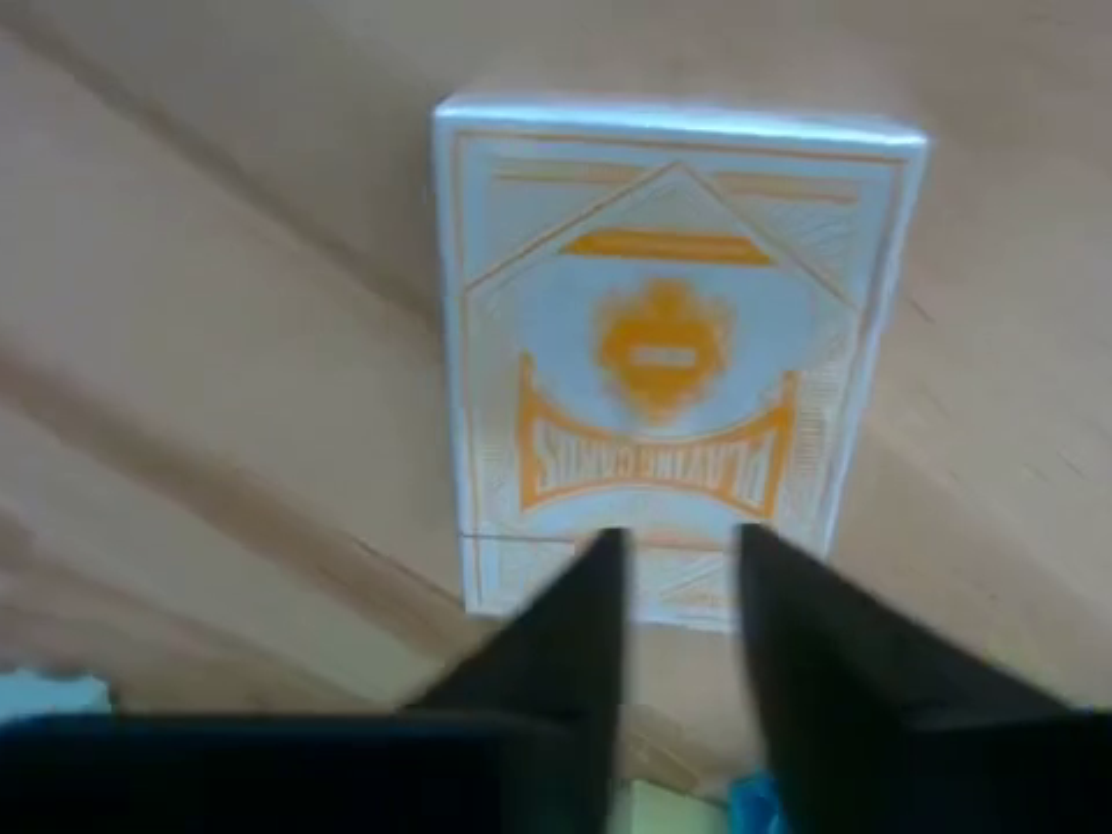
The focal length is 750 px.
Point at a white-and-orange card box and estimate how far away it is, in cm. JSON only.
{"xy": [670, 235], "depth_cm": 10.4}
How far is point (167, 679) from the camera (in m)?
0.186
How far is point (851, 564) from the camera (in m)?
0.158
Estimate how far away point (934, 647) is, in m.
0.069
